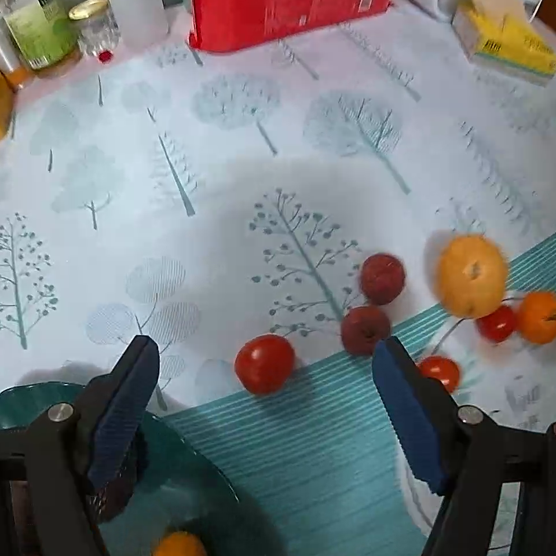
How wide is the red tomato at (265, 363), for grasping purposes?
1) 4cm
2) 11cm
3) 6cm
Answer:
1) 4cm
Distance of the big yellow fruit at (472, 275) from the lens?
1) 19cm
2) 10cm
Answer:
1) 19cm
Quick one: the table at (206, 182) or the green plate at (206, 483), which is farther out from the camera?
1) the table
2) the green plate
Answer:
1) the table
